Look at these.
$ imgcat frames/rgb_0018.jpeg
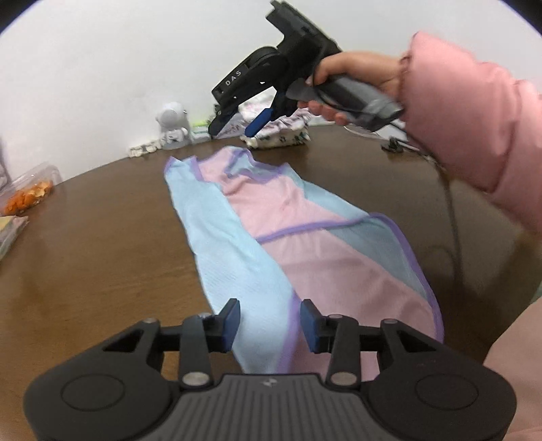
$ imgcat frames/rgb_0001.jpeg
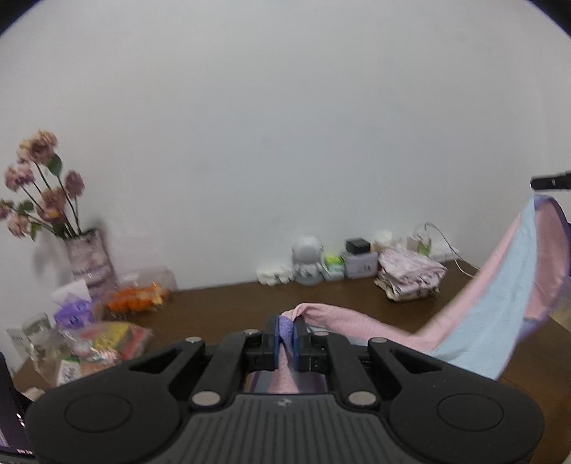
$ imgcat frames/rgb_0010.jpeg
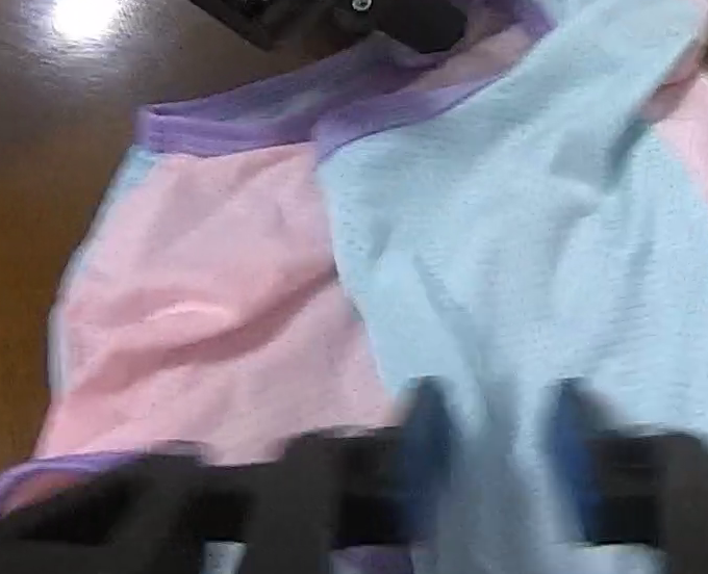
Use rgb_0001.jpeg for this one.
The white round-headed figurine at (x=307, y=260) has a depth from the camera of 75.1 centimetres.
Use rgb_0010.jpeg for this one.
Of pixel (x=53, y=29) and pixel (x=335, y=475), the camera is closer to pixel (x=335, y=475).
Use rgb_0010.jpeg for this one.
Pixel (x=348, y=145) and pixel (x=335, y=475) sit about 15.0 centimetres from each other.
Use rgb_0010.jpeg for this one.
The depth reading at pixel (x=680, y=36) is 22.9 centimetres.
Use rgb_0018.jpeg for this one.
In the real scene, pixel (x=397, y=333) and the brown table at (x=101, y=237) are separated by 39.6 centimetres, point to point.
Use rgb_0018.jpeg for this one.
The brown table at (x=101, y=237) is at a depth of 32.7 centimetres.
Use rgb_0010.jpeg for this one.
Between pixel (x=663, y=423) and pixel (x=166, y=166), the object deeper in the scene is pixel (x=166, y=166).
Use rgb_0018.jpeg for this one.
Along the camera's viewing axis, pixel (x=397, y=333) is 8.2 centimetres out.
